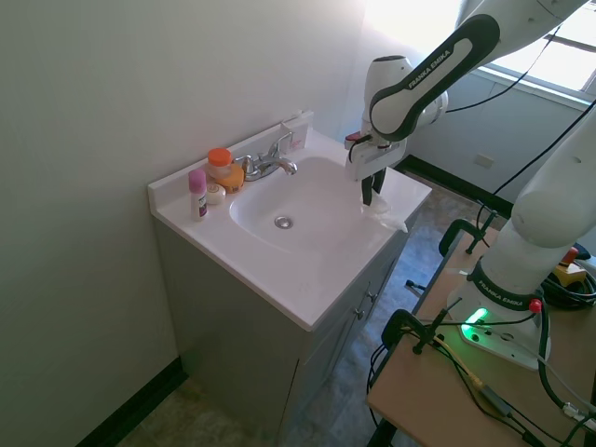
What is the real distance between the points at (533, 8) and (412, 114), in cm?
21.7
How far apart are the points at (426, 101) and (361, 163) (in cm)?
22.0
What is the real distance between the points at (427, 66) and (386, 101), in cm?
8.9
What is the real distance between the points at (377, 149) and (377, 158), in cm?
2.5
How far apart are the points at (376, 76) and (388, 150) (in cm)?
19.0
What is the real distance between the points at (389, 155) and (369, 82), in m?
0.19
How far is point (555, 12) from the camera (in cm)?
53.3
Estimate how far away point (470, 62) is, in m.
0.57
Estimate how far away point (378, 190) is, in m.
0.94
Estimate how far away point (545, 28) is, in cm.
54.6
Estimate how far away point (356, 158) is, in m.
0.81
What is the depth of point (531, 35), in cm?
55.4
